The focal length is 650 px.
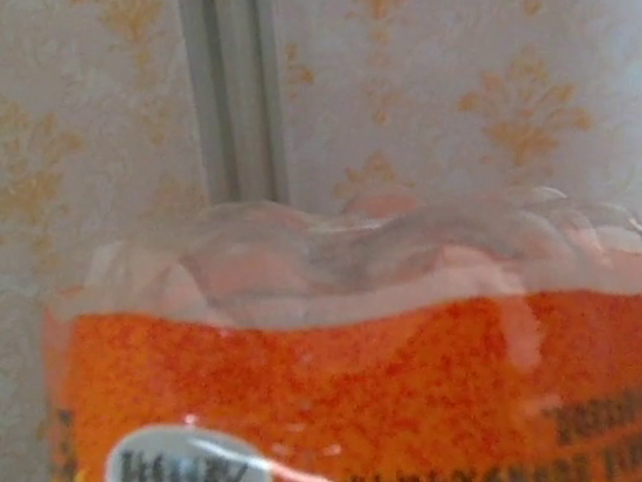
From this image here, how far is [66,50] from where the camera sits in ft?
0.880

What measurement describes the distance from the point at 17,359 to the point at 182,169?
0.115 metres

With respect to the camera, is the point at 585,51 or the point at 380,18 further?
the point at 380,18

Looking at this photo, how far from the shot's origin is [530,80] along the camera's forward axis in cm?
26.9

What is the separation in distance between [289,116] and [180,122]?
0.189 ft

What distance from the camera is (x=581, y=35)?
249mm

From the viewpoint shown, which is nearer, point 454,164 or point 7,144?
point 7,144

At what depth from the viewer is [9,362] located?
28.5cm

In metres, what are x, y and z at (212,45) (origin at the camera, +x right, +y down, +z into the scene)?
(-0.052, -0.095, 0.317)

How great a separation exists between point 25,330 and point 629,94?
270mm

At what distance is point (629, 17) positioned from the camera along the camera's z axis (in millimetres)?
236

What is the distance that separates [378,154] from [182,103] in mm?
101

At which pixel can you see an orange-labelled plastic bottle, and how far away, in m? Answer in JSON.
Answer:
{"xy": [373, 433], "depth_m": 0.052}

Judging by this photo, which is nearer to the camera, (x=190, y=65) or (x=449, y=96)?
(x=449, y=96)

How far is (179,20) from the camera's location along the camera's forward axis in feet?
1.021

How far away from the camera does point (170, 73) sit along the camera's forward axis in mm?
316

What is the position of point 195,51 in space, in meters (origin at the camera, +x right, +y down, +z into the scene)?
(-0.060, -0.092, 0.319)

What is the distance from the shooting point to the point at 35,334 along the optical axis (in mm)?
293
